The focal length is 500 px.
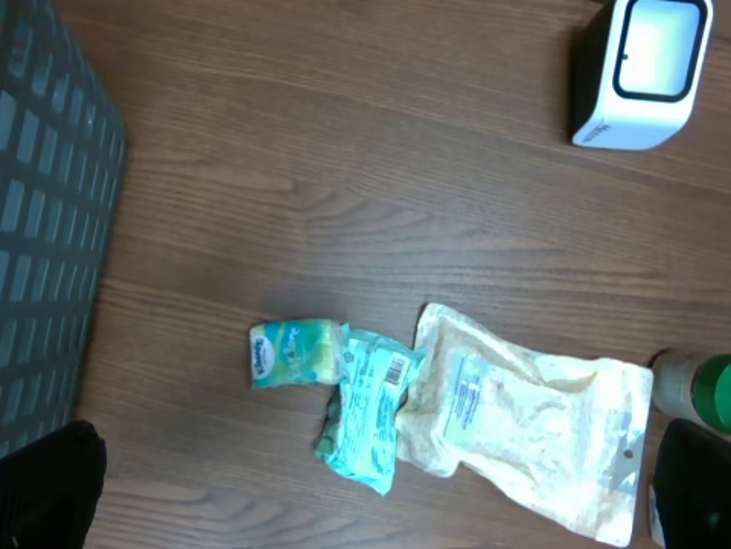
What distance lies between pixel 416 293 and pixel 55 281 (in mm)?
286

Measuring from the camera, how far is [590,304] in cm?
47.5

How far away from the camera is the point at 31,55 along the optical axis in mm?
243

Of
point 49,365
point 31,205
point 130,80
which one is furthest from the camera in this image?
point 130,80

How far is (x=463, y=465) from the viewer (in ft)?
1.490

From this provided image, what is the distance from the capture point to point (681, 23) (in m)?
0.410

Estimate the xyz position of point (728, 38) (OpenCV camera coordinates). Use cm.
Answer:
(37.5, -24.3, 50.7)

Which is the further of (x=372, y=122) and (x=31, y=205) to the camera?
(x=372, y=122)

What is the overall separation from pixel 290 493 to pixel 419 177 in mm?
309

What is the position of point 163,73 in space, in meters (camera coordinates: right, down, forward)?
(-0.183, -0.182, 0.447)

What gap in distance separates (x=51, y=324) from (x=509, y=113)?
1.397 ft

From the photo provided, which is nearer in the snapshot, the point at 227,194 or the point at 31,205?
the point at 31,205

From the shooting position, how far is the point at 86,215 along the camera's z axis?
36.0 centimetres

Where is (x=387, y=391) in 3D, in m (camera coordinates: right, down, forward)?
(0.019, 0.100, 0.425)

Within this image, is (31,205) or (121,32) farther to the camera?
(121,32)

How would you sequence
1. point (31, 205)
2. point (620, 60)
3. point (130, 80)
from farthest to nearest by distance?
point (130, 80)
point (620, 60)
point (31, 205)

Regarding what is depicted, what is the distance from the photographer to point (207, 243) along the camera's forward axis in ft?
1.449

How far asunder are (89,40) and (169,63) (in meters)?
0.074

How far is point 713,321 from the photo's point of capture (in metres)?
0.488

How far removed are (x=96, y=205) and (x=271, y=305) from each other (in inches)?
6.36

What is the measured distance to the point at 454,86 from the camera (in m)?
0.475

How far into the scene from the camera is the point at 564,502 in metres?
0.430

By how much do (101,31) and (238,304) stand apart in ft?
0.908
